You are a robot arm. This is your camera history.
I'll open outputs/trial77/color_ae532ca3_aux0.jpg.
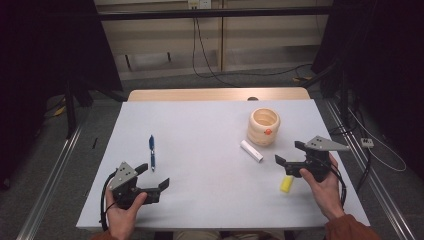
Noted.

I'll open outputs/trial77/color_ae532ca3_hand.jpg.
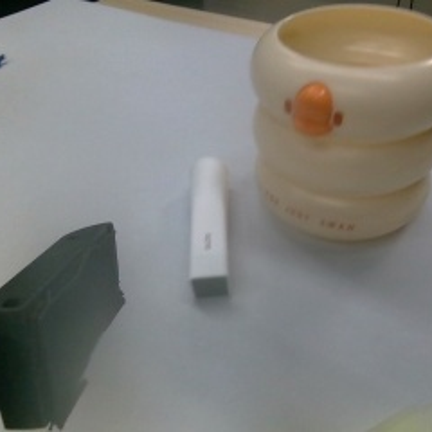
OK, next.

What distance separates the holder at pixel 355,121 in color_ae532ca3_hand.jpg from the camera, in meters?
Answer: 0.161
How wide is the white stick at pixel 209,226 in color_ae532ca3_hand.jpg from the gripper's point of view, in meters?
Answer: 0.019
